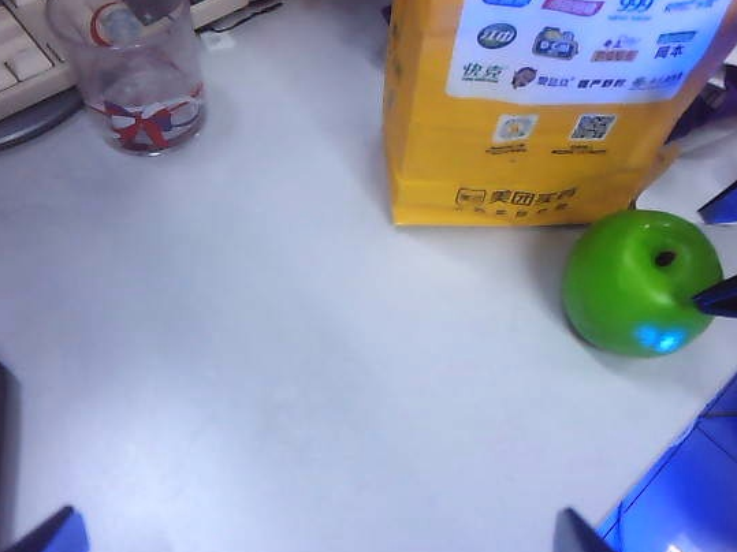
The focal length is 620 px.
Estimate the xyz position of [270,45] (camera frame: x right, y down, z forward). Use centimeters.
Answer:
(-7.6, -17.8, 47.8)

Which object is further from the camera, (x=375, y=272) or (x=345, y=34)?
(x=345, y=34)

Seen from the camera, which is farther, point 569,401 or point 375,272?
point 375,272

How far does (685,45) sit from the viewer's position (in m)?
0.274

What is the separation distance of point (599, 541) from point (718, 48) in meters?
0.269

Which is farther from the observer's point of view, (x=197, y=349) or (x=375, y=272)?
(x=375, y=272)

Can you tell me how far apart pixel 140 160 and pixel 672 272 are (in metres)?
0.329

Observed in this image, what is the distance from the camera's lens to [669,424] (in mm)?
339

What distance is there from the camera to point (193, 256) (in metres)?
0.378

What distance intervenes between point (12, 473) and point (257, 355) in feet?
0.425

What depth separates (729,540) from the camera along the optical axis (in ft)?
1.071

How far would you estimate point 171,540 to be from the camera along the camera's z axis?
0.976 feet

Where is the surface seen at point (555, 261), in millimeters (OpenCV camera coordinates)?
(118, -9, 390)

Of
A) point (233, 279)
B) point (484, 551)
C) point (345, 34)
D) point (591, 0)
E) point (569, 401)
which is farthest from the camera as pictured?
point (345, 34)

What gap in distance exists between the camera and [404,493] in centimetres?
31.3

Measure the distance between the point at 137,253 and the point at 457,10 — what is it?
9.26 inches

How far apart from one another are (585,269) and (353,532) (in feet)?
0.591

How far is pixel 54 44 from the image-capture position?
412 millimetres

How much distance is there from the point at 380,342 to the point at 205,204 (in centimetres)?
14.6

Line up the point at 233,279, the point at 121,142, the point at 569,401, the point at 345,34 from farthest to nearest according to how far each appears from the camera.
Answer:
the point at 345,34 > the point at 121,142 > the point at 233,279 > the point at 569,401

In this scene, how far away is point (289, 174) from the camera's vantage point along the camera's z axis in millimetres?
414

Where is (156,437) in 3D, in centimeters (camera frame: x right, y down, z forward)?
(-10.8, 8.3, 32.1)

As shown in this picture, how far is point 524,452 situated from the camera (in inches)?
12.88
